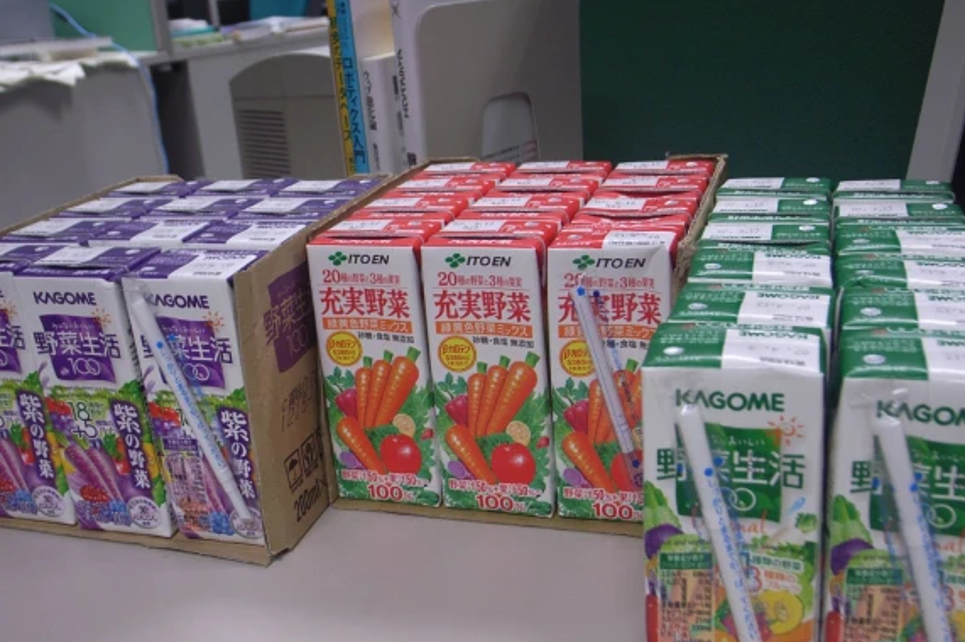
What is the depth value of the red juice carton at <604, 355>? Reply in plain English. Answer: It's about 0.53 metres away.
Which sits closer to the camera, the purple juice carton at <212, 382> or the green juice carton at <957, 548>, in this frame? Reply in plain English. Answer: The closer one is the green juice carton.
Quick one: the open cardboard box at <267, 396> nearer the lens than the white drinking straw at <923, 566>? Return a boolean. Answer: False
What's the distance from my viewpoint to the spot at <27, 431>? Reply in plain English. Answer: That's 0.58 metres.
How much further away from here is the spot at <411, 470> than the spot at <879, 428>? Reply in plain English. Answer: Approximately 0.17 metres.
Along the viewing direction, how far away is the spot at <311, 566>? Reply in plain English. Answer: 0.55 metres, roughly.
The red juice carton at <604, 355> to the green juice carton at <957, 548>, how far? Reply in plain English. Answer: Somewhere around 0.17 metres.
